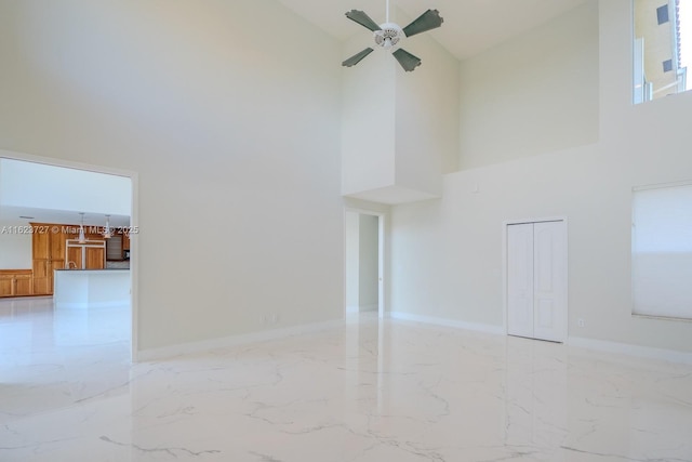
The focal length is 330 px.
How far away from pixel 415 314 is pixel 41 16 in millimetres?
6827

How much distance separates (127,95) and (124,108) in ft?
0.52

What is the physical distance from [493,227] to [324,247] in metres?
2.94

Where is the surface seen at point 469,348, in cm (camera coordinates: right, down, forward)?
(173, 165, 466)

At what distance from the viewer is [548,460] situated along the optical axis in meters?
2.07

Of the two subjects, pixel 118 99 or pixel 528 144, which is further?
pixel 528 144

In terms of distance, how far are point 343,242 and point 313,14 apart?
156 inches

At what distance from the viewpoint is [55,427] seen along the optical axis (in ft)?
8.09

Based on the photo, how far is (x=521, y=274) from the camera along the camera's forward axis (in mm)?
5426

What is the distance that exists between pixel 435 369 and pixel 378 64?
480cm

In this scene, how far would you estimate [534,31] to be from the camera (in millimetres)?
6055

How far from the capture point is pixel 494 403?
9.50 feet

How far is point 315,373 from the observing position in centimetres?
362

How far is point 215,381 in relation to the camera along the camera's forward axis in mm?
3387

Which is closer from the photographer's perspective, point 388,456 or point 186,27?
point 388,456

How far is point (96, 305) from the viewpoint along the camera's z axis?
318 inches

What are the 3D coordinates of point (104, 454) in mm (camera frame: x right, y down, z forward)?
(-1532, 1419, 2117)

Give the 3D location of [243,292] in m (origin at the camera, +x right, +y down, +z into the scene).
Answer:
(-1.51, 0.91, 4.93)

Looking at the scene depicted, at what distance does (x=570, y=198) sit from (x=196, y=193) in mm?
5338

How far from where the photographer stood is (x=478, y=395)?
3.05 m

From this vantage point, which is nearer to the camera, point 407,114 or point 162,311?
point 162,311

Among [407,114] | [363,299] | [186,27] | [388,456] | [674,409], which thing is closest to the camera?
[388,456]

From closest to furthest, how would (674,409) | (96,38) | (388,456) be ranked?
1. (388,456)
2. (674,409)
3. (96,38)
